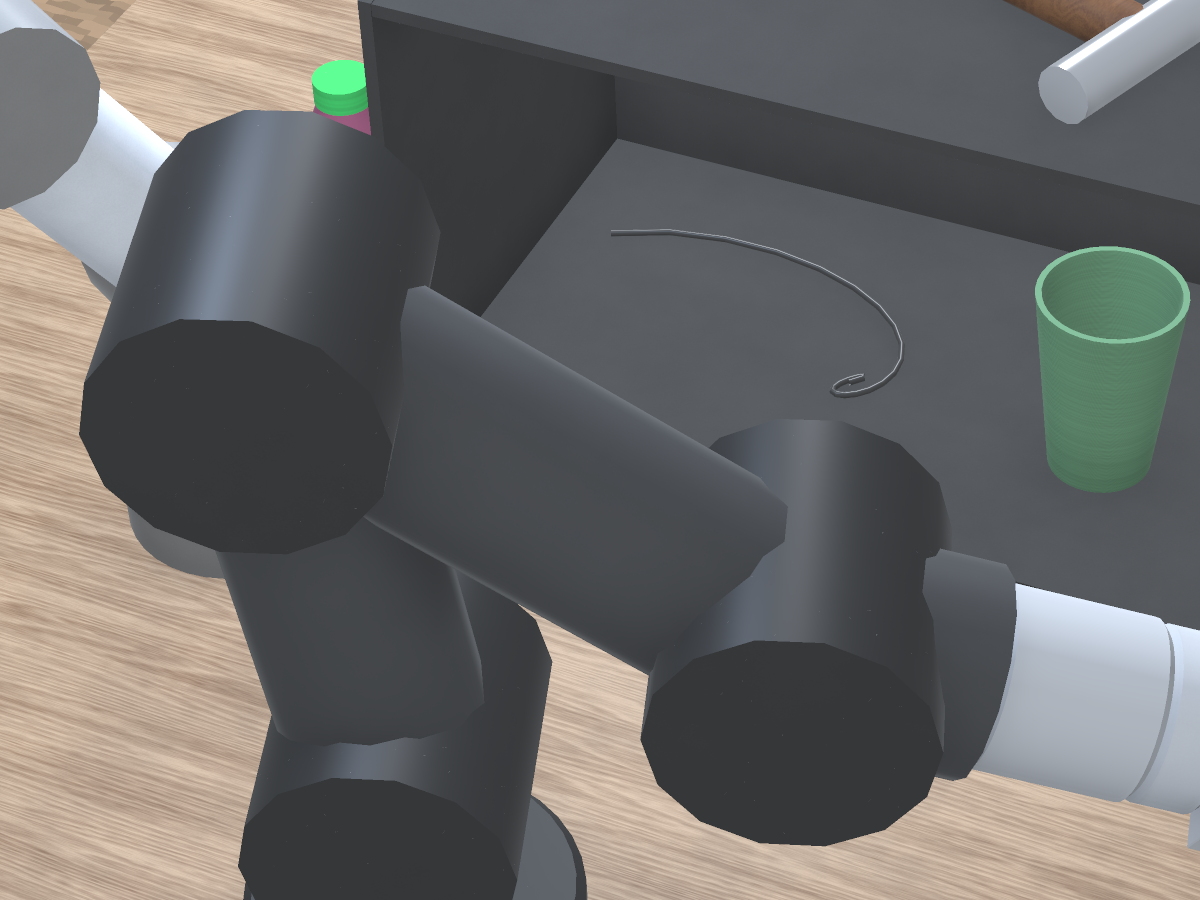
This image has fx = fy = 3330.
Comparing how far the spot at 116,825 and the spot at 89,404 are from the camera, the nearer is the spot at 89,404.
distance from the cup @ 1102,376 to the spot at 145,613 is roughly 0.46 m
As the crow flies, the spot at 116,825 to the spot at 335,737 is 0.23 m.
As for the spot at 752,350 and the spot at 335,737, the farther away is the spot at 752,350.
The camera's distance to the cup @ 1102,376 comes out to 1.52 m.
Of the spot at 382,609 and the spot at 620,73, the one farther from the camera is the spot at 620,73.
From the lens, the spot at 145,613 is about 1.55 m away.
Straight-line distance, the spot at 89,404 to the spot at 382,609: 0.15 m.
